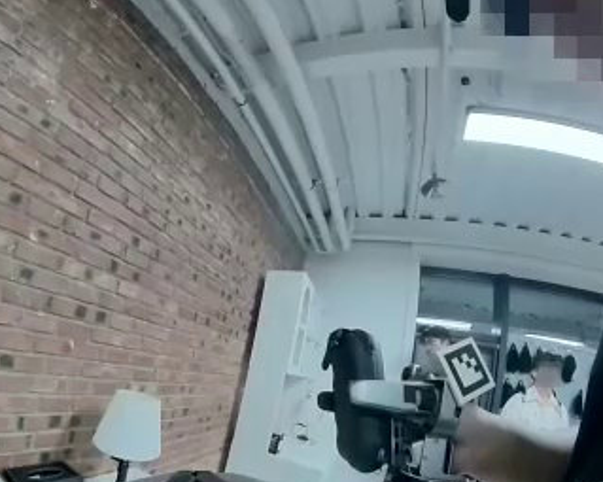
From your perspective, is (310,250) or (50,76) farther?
(310,250)

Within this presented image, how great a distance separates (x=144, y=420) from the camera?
610 mm

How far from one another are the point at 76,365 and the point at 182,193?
0.85 meters

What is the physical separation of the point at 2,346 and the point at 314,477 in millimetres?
1679

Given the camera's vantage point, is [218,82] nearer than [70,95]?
No

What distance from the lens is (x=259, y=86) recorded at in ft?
4.70

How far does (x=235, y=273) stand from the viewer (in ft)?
5.47

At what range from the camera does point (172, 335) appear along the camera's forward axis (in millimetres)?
1082

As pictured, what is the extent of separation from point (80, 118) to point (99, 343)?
740 mm

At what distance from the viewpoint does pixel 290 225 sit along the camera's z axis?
2.77 metres

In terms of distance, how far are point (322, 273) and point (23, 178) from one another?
2844 millimetres

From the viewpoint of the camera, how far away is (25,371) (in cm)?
44.6

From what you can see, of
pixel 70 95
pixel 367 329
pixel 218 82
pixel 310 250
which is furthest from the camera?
pixel 310 250

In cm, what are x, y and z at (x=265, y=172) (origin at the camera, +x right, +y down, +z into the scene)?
(-24.4, -50.0, 217.0)

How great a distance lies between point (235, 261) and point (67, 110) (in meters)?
1.17

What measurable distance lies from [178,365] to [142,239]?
0.60 m

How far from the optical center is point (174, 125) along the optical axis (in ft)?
3.91

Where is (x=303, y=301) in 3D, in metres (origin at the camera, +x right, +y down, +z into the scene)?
(0.022, 0.391, 1.916)

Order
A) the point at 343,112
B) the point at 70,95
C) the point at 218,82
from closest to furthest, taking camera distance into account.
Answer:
the point at 70,95, the point at 218,82, the point at 343,112

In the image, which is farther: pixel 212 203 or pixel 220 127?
pixel 220 127

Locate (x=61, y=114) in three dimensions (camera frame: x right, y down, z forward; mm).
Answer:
(-645, -434, 654)

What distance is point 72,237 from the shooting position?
0.66m

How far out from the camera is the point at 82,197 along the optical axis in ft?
2.33
